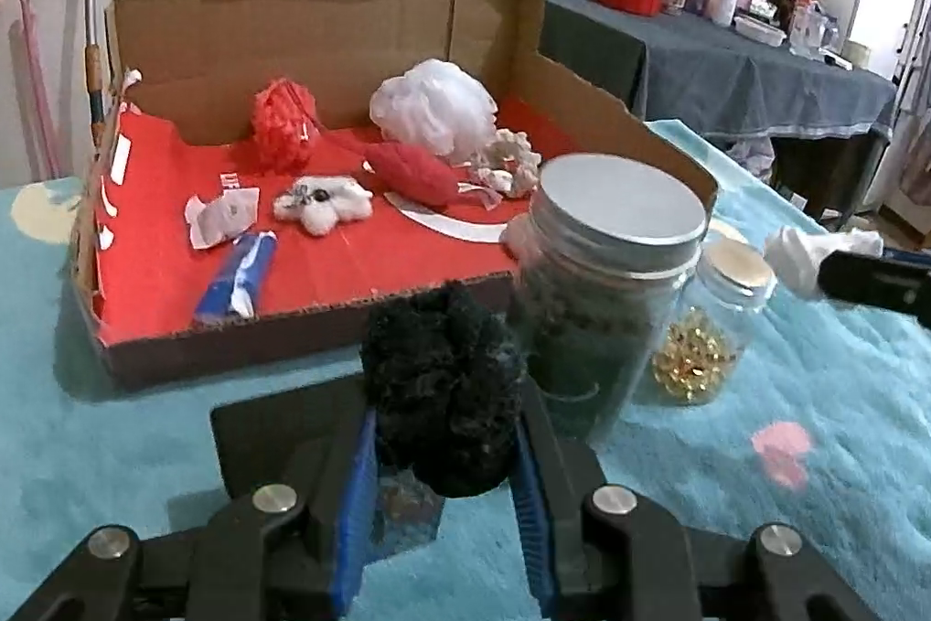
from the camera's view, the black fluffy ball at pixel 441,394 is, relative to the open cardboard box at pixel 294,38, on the right.
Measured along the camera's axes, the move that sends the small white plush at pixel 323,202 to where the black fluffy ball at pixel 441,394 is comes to 0.08 m right, 0.06 m down and 0.25 m back.
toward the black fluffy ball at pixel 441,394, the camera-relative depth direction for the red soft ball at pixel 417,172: closer
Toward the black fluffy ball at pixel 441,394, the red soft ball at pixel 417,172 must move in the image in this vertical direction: down.
